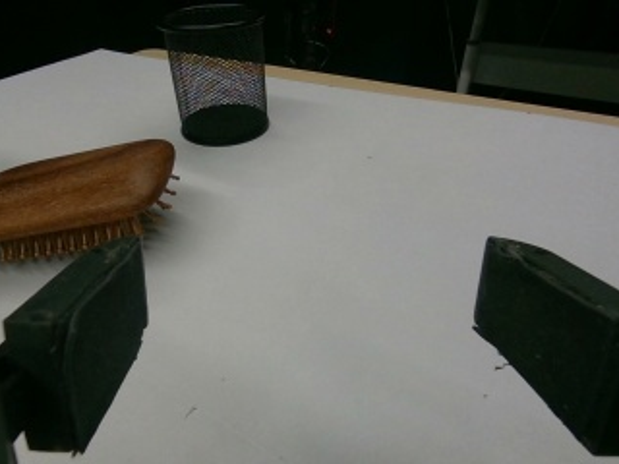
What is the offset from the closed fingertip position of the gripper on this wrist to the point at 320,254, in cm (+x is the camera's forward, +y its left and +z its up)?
(13.8, -0.7, -0.5)

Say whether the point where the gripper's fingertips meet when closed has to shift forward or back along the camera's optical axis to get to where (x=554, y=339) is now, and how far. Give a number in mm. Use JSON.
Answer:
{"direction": "back", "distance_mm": 34}

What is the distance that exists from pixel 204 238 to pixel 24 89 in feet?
1.294

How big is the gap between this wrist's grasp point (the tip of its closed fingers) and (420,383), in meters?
0.104

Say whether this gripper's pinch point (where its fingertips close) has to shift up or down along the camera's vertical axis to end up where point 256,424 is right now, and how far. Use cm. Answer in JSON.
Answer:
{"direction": "down", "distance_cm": 7.0}

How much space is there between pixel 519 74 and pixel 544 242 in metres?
1.509

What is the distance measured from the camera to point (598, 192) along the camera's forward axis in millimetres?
303

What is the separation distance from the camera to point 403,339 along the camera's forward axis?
0.668ft

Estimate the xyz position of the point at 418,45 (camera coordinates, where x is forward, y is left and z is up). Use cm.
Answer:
(186.7, -47.1, 81.2)

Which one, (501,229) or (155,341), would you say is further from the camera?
(501,229)

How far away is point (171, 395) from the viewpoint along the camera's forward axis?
0.583 ft

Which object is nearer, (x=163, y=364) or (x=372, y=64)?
(x=163, y=364)

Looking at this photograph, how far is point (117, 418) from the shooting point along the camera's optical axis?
0.554ft

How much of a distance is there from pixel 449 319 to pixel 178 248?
0.159m

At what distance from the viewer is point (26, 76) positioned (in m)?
0.515

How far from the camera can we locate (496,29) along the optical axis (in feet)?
5.599

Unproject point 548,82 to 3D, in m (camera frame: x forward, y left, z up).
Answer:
(1.510, -0.816, 0.515)

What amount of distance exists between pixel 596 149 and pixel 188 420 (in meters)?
0.359

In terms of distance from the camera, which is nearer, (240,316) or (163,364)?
(163,364)

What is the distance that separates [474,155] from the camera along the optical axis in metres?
0.344

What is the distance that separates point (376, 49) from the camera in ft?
6.340

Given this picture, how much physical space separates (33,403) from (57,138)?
0.392m

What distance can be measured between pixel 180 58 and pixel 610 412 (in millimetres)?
334

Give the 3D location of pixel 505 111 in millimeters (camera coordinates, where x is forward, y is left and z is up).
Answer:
(411, -183, 114)

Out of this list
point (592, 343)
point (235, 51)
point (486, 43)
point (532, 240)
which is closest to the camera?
point (592, 343)

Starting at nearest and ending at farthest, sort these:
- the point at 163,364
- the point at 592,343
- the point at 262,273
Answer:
the point at 592,343 < the point at 163,364 < the point at 262,273

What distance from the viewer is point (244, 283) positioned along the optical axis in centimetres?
23.1
